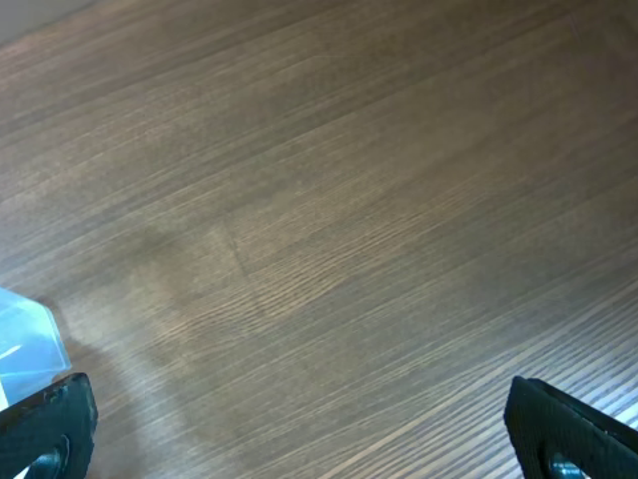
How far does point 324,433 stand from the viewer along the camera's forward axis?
1.089ft

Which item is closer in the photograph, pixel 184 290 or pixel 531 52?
pixel 184 290

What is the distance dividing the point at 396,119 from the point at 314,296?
18.5 cm

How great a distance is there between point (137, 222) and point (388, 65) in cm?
28.3

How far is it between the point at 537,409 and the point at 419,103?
0.371 metres

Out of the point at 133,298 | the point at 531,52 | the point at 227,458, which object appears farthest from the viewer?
the point at 531,52

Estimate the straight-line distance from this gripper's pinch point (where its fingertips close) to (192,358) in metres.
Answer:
0.279

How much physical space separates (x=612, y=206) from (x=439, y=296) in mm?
178

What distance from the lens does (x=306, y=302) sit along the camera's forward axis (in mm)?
360

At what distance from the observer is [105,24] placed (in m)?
0.442

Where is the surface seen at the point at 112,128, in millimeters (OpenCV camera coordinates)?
(-198, -106, 407)

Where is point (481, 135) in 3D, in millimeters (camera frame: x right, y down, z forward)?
(152, -98, 404)

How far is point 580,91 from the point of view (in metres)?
0.417

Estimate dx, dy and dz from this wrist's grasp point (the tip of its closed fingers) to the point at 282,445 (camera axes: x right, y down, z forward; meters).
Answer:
(-0.026, 0.123, 0.235)

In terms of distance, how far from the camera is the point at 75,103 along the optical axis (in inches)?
16.34

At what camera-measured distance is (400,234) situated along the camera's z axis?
0.377 meters

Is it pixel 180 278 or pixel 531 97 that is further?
pixel 531 97

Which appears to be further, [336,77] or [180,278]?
[336,77]

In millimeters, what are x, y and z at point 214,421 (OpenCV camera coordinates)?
(-81, 141, 334)

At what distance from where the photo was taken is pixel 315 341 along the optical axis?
35.1 centimetres

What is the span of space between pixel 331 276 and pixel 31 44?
0.392 metres

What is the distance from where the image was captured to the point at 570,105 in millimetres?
413

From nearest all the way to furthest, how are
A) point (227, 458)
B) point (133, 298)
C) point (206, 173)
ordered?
point (227, 458) < point (133, 298) < point (206, 173)

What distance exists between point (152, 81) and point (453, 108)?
296 millimetres

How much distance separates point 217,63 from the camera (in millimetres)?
428

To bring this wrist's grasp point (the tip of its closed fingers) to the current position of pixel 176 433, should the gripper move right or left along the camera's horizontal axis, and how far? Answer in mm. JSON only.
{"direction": "left", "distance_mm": 109}

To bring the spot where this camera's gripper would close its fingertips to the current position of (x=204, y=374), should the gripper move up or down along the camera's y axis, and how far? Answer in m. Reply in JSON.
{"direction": "down", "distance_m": 0.074}
